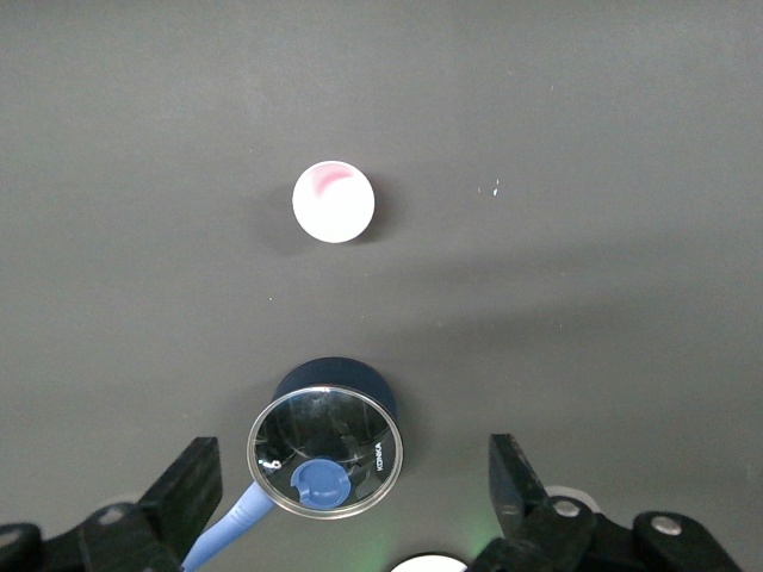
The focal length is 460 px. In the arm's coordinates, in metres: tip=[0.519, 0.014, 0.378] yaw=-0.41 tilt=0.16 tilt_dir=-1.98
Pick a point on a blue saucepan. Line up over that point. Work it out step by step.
Blue saucepan: at (324, 447)
Where the gripper would land: (375, 262)
Gap right in the image ≈ -0.060 m
Gap up in the image ≈ -0.191 m
Image right, in the arm's axes = (cos(yaw), sin(yaw)) = (cos(-0.41), sin(-0.41)) = (0.917, -0.399)
Image up, in the arm's axes = (-sin(yaw), cos(yaw)) = (0.399, 0.917)
Move = gap right × image right + gap up × image up = -0.060 × (0.917, -0.399) + (-0.191) × (0.399, 0.917) = (-0.131, -0.151) m
Goal = tip + move = (0.519, 0.014) + (-0.131, -0.151) = (0.388, -0.137) m
Distance to move = √((-0.131)² + (-0.151)²) = 0.200 m
Lined up before the move (within 0.02 m)? 0.200 ≥ 0.02, so no
